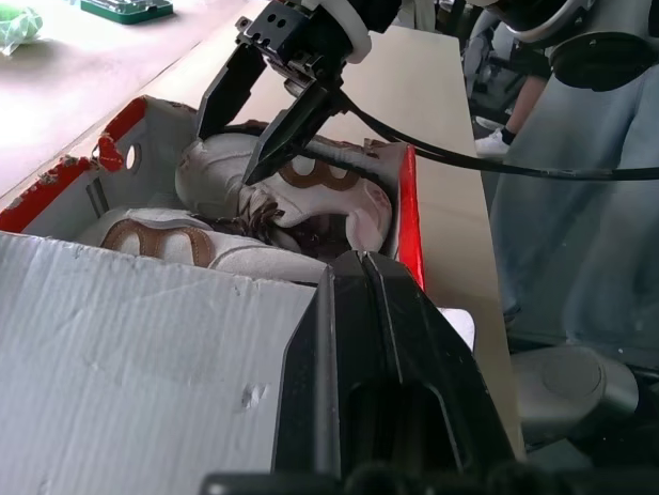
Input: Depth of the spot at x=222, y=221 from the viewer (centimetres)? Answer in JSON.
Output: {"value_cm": 26.9}
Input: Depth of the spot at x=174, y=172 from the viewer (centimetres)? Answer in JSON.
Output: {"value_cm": 29.5}
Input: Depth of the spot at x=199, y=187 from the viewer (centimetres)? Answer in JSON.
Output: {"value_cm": 27.0}
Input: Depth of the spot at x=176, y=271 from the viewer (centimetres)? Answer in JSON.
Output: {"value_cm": 15.5}
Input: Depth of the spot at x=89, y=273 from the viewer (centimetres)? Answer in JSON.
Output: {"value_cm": 15.3}
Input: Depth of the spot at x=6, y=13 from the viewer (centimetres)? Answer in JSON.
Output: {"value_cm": 44.8}
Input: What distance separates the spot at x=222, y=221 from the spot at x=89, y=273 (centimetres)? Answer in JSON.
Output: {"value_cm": 12.0}
